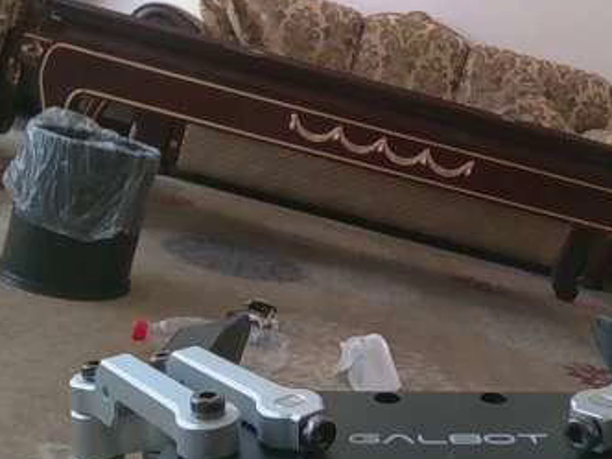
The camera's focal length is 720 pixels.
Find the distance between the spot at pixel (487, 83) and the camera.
roughly 3.32 m
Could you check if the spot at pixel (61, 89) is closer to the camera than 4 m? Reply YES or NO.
YES
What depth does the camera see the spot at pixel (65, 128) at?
roughly 1.33 m
